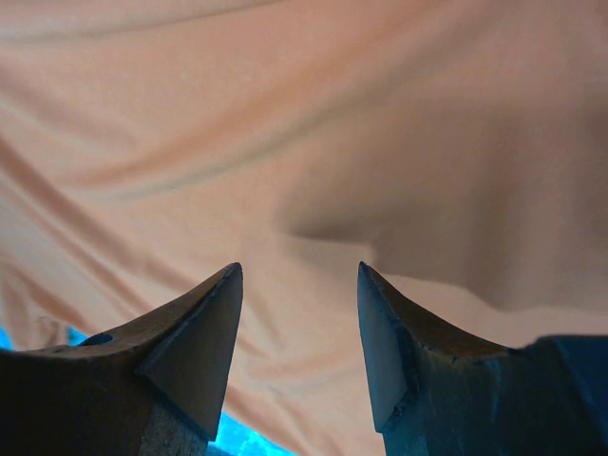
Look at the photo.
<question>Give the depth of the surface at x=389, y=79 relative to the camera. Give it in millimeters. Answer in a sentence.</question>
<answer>From the lens, the surface at x=389, y=79 is about 112 mm away.</answer>
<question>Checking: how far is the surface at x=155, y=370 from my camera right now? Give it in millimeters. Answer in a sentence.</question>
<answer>The camera's distance to the surface at x=155, y=370 comes out to 69 mm.</answer>
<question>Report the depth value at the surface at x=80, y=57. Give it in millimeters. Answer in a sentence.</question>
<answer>The depth at the surface at x=80, y=57 is 153 mm.</answer>
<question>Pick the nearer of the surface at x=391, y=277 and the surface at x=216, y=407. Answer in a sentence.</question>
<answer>Comparing the surface at x=391, y=277 and the surface at x=216, y=407, the smaller distance from the camera belongs to the surface at x=216, y=407.</answer>
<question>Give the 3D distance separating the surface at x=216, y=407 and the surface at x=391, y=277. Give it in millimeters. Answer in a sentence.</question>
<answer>The real-world distance between the surface at x=216, y=407 and the surface at x=391, y=277 is approximately 84 mm.</answer>
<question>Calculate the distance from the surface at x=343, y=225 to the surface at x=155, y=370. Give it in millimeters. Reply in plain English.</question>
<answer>Straight-line distance, the surface at x=343, y=225 to the surface at x=155, y=370: 96 mm.</answer>
